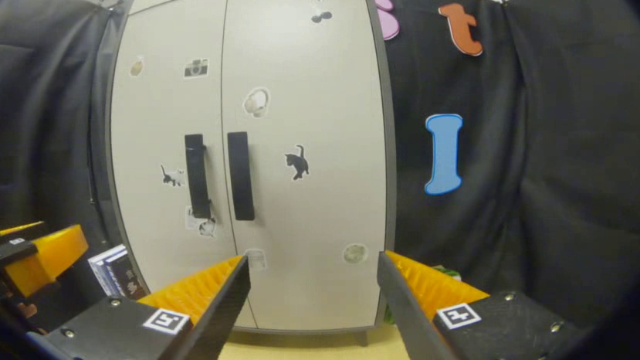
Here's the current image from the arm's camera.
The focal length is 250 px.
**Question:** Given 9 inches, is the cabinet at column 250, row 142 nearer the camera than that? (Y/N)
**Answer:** N

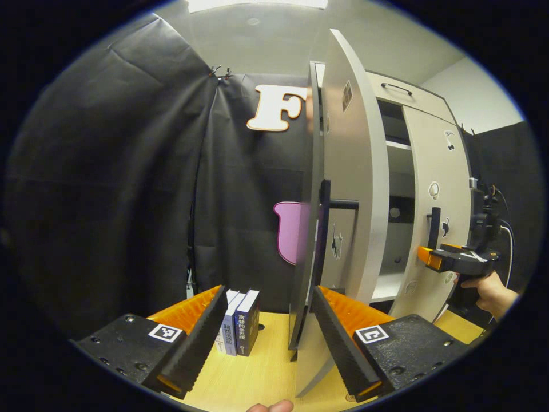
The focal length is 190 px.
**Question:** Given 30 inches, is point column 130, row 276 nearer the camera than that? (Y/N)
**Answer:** Y

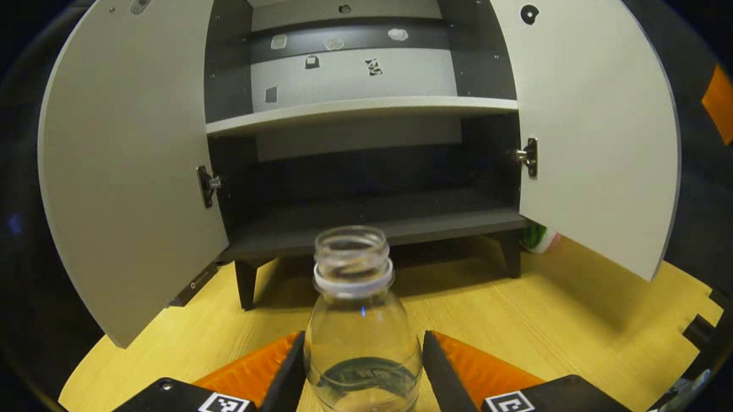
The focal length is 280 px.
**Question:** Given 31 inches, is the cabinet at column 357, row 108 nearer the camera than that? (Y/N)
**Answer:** Y

